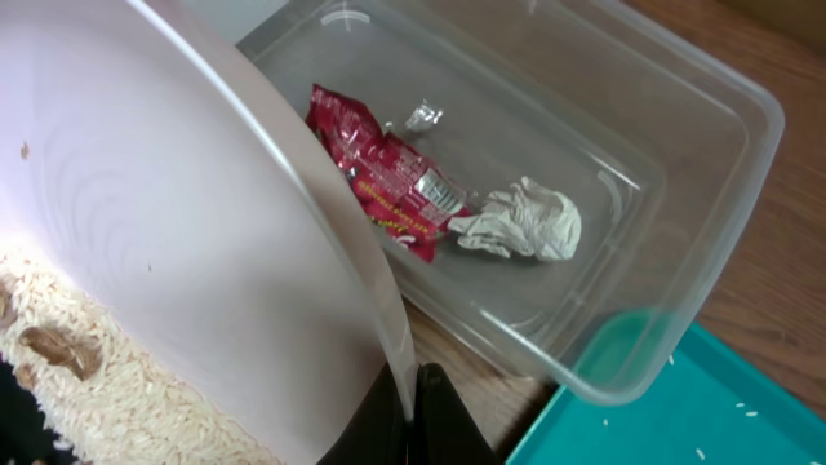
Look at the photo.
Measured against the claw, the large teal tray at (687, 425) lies right.
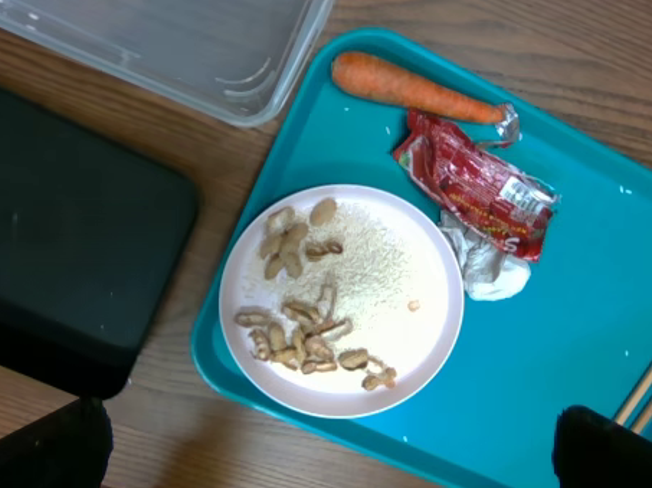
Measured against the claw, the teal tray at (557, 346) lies right.
